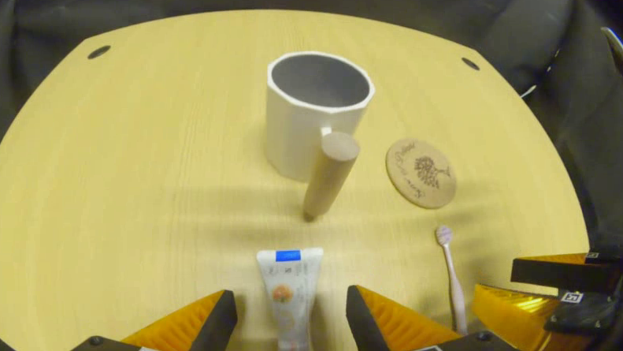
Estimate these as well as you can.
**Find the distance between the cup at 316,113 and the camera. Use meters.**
Approximately 0.165 m.

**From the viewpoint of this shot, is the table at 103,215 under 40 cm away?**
yes

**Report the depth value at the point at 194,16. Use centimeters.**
Its depth is about 41.3 cm.

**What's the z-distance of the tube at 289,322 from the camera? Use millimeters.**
Estimated at 161 mm.

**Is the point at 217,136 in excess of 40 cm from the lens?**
no

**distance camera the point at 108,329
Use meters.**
About 0.128 m from the camera.

